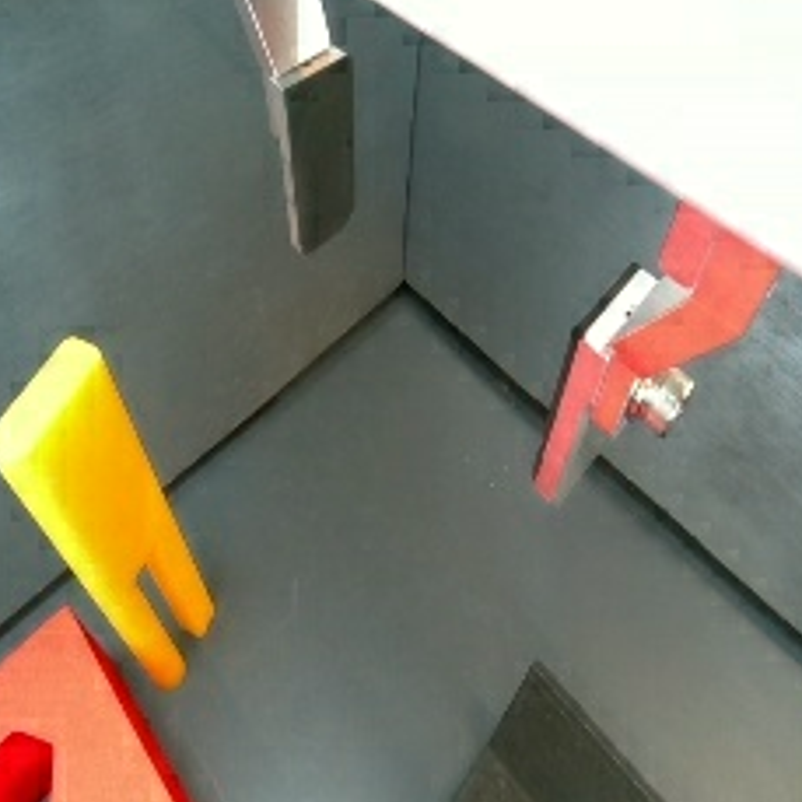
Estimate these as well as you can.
If the red holed block near 1,793 had to go to where the yellow-orange peg near 71,450 is, what would the move be in the camera's left/right, up/down and forward/back directions?
Answer:
right: 5.9 cm / up: 10.9 cm / back: 5.0 cm
Is the yellow-orange peg less broad than 3 cm?
Answer:
no
